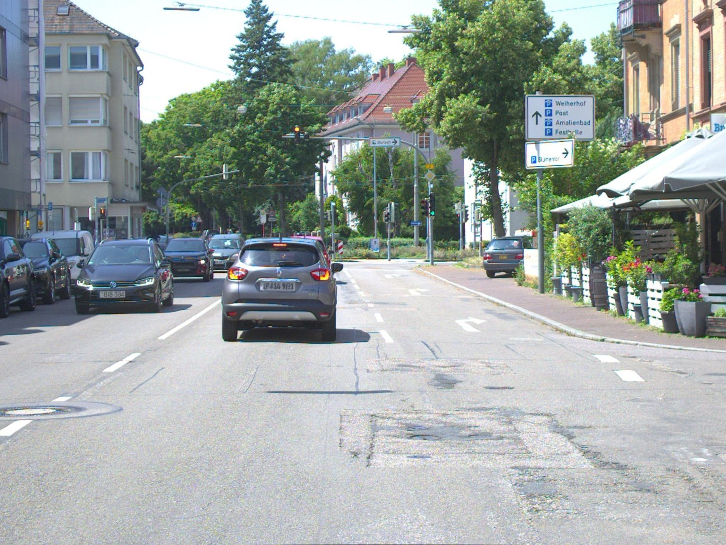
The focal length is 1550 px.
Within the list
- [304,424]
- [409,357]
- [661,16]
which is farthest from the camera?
[661,16]

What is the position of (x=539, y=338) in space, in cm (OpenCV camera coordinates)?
(284, 106, 2502)

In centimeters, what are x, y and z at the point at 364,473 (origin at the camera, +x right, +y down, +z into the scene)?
(1, 132, 1032)

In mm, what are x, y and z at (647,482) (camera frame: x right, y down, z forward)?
(1849, 1350, 10080)

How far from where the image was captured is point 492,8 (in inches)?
2620

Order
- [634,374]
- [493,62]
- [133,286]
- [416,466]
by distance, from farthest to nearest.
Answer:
[493,62], [133,286], [634,374], [416,466]

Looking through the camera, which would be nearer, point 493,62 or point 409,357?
point 409,357

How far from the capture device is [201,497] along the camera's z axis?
9245mm

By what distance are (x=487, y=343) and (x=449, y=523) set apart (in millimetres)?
15040

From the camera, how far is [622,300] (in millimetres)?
32645

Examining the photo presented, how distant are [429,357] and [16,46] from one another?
34.2 m

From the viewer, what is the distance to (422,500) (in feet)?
30.6

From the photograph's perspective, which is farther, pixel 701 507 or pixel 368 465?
pixel 368 465

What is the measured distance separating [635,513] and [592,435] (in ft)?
12.7

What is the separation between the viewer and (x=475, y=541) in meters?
8.00

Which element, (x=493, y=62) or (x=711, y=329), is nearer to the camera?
(x=711, y=329)

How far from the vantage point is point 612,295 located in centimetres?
3272

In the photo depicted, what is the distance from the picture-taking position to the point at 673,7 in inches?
1751

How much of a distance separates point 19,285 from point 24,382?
50.9 ft

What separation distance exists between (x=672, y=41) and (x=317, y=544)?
3845 centimetres

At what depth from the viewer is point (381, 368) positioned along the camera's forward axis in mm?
18791

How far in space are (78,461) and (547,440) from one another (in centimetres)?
381

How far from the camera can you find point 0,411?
14.2 m
